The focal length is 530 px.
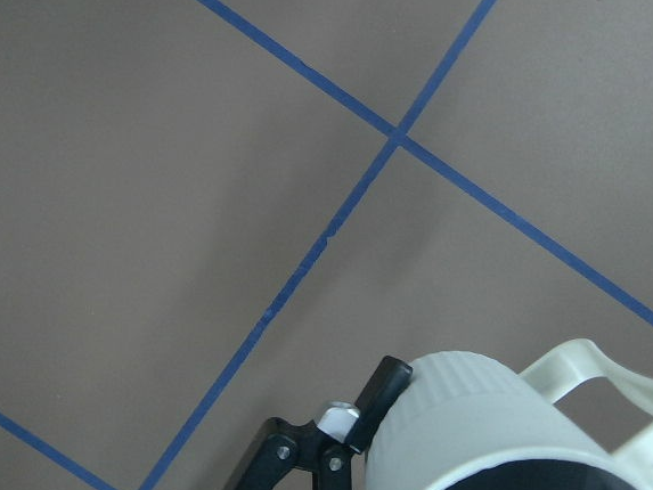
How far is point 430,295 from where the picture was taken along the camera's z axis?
17.72 inches

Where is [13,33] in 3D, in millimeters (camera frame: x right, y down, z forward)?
(-258, -174, 441)

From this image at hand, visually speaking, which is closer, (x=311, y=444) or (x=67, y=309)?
(x=311, y=444)

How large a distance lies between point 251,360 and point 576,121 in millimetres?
340

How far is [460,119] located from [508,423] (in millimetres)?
329

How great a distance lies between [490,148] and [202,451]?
35.8cm

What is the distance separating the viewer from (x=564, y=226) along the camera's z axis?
1.454 feet

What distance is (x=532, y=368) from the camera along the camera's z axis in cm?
23.1

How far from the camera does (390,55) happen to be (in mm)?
436

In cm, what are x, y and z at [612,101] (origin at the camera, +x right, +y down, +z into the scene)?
(23.8, -11.9, 43.4)

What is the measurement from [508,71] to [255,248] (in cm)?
25.7

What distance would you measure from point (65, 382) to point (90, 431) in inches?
1.88

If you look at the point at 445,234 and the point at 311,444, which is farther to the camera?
the point at 445,234

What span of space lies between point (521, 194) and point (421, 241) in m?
0.093

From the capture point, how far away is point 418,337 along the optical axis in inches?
17.83

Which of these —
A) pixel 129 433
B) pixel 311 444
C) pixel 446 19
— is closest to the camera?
pixel 311 444

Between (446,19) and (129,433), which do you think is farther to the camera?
(129,433)

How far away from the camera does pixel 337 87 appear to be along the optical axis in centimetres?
43.9

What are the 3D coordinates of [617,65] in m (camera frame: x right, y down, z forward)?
(0.241, -0.149, 0.432)

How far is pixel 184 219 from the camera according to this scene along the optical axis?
44.9cm

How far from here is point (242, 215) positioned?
17.64 inches

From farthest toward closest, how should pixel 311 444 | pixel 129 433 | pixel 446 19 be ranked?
pixel 129 433 > pixel 446 19 > pixel 311 444

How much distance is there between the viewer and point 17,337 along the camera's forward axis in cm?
46.0
